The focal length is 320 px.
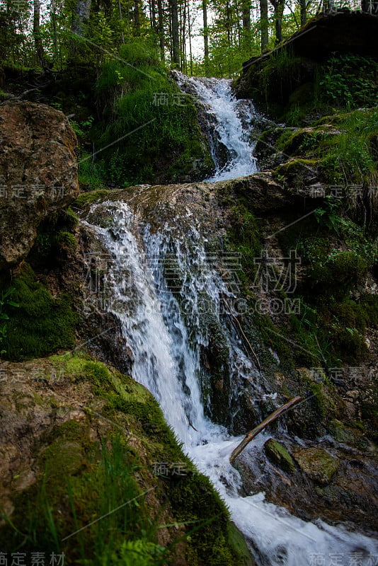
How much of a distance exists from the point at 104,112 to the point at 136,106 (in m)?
0.99

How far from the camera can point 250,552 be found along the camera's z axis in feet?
7.41

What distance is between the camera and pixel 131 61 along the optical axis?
8.52m

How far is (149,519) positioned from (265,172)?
495 cm

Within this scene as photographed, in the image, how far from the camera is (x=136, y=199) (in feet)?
17.2

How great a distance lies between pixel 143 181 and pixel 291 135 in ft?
11.2

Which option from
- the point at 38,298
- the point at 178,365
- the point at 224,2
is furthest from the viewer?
the point at 224,2

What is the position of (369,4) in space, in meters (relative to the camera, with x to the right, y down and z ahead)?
(4.32, -6.66, 7.53)

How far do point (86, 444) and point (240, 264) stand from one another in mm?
3412

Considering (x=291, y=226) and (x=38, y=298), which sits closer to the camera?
(x=38, y=298)

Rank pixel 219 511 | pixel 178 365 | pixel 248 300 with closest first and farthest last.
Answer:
pixel 219 511 → pixel 178 365 → pixel 248 300

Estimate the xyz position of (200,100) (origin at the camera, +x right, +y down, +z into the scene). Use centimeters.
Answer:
(34, -525, 904)

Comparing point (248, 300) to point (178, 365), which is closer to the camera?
point (178, 365)

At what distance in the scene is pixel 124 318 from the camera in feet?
11.9

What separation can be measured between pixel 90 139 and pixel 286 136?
4.91 meters

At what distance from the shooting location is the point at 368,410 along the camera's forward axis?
4.01 meters

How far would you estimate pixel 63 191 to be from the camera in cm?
342

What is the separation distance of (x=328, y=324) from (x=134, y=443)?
347 centimetres

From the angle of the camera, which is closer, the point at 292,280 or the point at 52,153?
the point at 52,153

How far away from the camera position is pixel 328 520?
8.76 feet

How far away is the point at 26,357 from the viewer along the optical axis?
2.85 m

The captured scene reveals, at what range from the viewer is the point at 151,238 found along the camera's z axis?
4641 millimetres

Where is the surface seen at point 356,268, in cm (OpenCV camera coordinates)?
(250, -22, 470)
